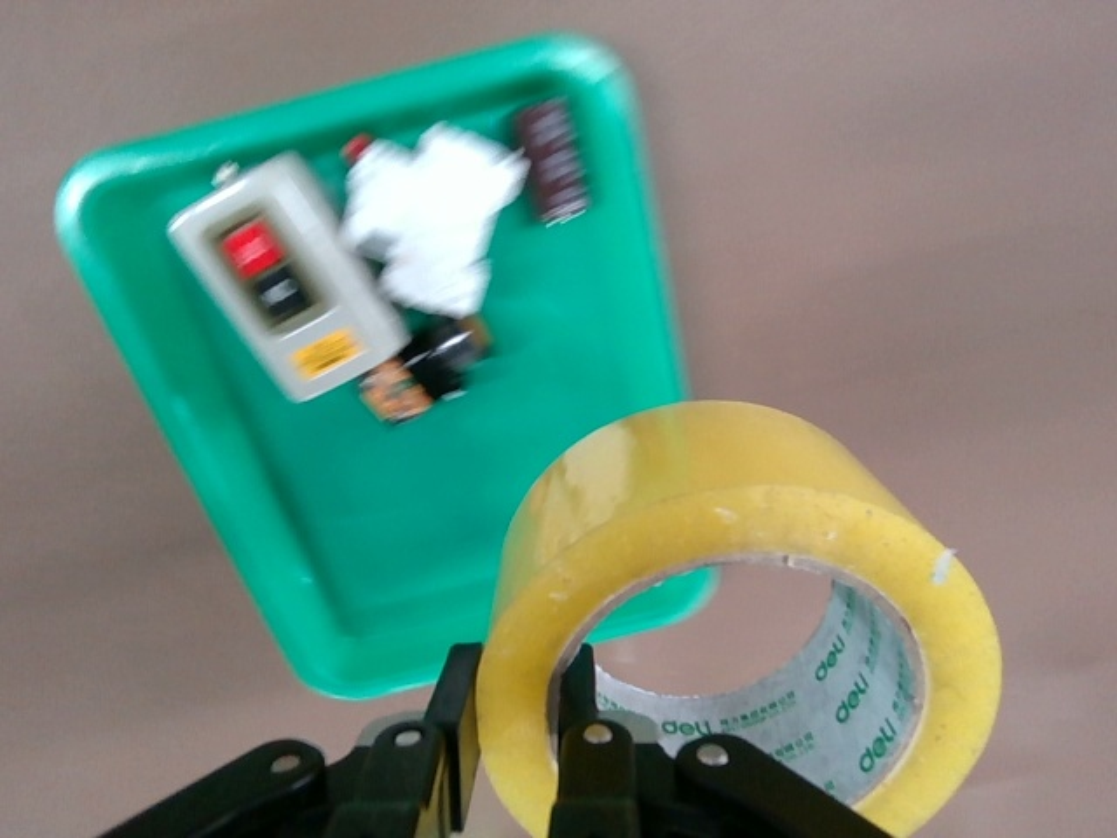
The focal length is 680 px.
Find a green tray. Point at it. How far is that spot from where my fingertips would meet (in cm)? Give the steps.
Where the fingertips would meet: at (521, 682), depth ≈ 16.4 cm
Green tray: at (358, 524), depth ≈ 40.5 cm
Forward = object depth - fingertip depth = 40.5 - 16.4 = 24.1 cm
Right of the fingertips ≈ -11.3 cm
Down from the fingertips ≈ -0.4 cm
Total distance = √(forward² + right² + down²) = √(24.1² + (-11.3)² + (-0.4)²) = 26.6 cm
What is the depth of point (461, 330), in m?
0.34
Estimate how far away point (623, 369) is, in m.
0.38
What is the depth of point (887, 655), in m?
0.15
